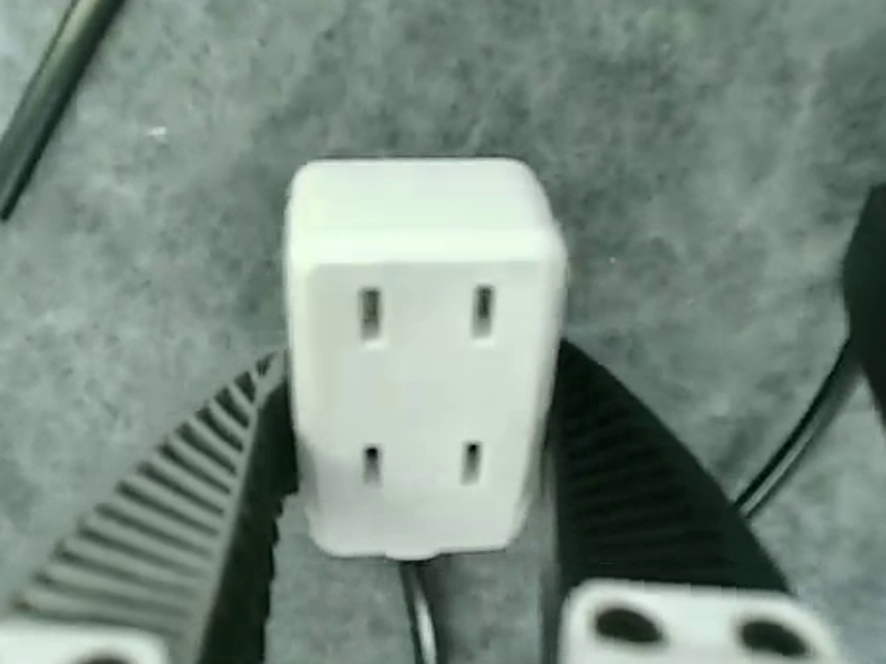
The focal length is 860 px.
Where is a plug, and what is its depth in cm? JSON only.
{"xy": [424, 263], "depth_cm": 9.2}
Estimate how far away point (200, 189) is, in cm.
11.8
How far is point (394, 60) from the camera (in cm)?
11.7
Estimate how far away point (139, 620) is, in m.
0.08
